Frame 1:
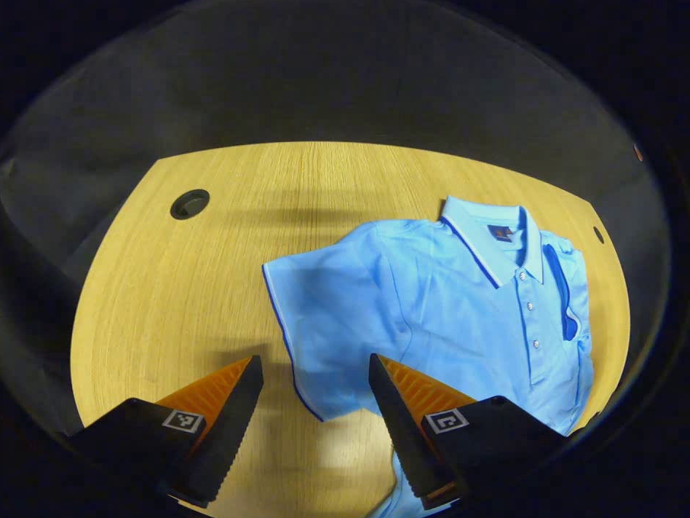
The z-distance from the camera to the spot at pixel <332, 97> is 228 mm.
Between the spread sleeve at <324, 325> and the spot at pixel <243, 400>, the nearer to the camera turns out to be the spot at pixel <243, 400>.
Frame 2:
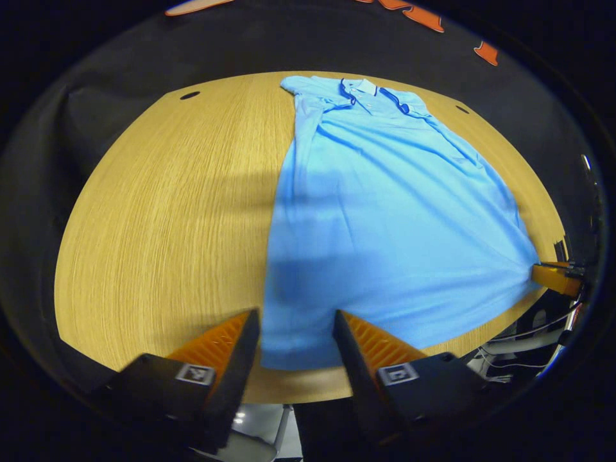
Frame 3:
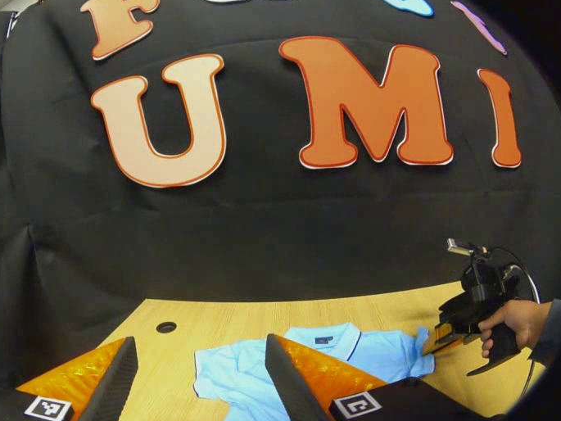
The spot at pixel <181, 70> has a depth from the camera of 464 mm.
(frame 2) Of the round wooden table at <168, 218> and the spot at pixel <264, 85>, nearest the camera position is the round wooden table at <168, 218>.
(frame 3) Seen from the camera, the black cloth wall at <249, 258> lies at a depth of 637 mm.
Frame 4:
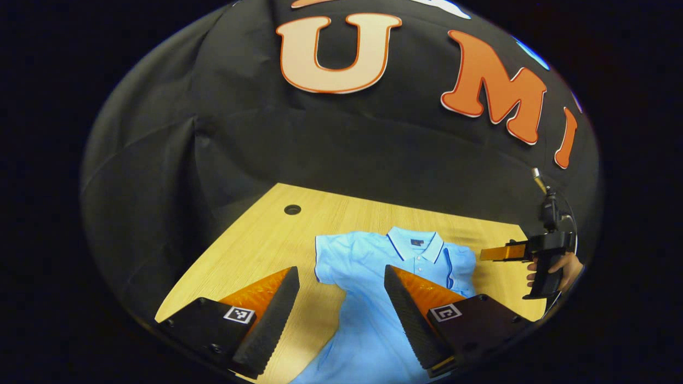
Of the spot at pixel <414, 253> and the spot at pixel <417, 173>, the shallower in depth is the spot at pixel <414, 253>.
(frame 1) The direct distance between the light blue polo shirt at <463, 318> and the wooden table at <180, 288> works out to 261 mm.
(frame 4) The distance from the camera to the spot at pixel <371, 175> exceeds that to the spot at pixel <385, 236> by 84 mm.
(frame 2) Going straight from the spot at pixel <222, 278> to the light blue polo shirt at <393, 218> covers 168 mm.
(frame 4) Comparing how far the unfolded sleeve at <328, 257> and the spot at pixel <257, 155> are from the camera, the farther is the spot at pixel <257, 155>.
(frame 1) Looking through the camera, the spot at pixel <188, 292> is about 177 mm away.
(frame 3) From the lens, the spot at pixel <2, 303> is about 370 mm away.
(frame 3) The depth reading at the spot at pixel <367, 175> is 555 mm.
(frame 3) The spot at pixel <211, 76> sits 470 mm from the camera.
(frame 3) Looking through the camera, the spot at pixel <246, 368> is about 428 mm away.
